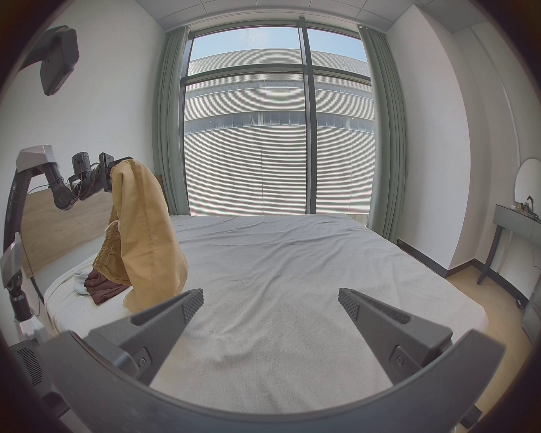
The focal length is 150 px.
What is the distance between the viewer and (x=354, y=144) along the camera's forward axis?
4.423 ft

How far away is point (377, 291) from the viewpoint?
0.408 m

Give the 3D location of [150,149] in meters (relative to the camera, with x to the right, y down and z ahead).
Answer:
(-1.320, -0.744, 1.241)

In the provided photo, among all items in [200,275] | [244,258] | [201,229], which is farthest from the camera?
[201,229]

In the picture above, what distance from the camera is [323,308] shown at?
379 mm

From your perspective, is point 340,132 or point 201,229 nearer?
point 201,229

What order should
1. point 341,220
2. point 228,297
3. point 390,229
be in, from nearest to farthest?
point 228,297 → point 341,220 → point 390,229

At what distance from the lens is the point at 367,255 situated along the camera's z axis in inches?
25.52

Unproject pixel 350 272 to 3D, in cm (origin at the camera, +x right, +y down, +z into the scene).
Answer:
(33.6, 23.1, 54.0)

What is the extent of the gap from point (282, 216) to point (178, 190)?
3.773 ft

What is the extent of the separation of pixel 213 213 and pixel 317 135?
4.600 ft

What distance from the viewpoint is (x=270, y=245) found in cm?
83.2

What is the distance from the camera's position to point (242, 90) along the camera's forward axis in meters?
1.296

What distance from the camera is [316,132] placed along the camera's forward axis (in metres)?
1.294

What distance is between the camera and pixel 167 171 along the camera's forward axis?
1334mm

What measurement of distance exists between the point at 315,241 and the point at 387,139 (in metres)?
1.417

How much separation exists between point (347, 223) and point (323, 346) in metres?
1.088

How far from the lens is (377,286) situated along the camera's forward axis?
1.406 ft

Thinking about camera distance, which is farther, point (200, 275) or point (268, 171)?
point (268, 171)

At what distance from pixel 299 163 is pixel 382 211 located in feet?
3.519

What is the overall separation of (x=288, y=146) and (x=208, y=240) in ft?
4.035

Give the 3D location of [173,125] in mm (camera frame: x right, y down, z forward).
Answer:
(-1003, -952, 1197)
